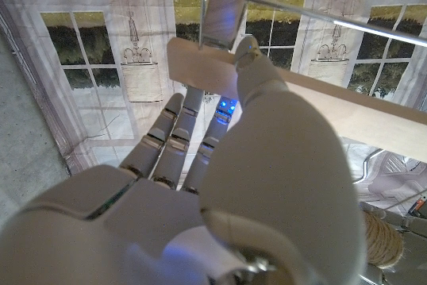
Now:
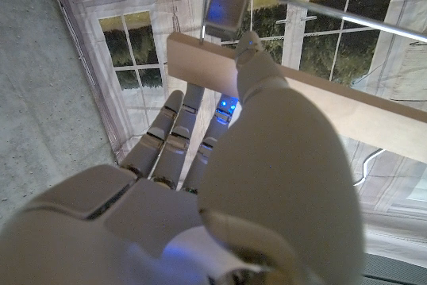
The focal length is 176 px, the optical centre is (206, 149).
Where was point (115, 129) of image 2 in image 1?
[64, 132]
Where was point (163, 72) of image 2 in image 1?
[121, 72]
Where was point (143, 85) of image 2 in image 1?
[97, 84]
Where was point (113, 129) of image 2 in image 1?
[61, 131]
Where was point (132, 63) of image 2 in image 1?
[84, 62]
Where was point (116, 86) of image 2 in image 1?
[64, 85]
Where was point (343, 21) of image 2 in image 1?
[270, 40]
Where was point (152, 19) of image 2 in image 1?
[107, 20]
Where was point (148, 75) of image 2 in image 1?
[103, 74]
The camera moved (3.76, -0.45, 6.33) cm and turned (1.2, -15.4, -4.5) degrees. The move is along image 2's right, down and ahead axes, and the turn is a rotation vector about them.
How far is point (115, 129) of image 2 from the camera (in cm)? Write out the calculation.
Same point in image 1: (64, 132)
Lens distortion: small
Without the rotation = (64, 132) rotated by (-1.2, 15.4, 4.5) degrees = (131, 130)
Parallax in x = 131 - 115 = 16 px
Pixels from centre = 131 - 206 = -75 px
Depth = (focal length * move right - pixels from centre * move ahead) / parallax = (176 * 3.76 - (-75) * 6.33) / 16 = (661.76 - (-474.75)) / 16 = 1136.51 / 16 = 71.0 cm
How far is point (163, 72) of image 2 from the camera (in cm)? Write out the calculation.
Same point in image 1: (121, 72)
Lens distortion: small, but non-square pixels can throw off triangulation
Estimated depth: about 53.7 cm
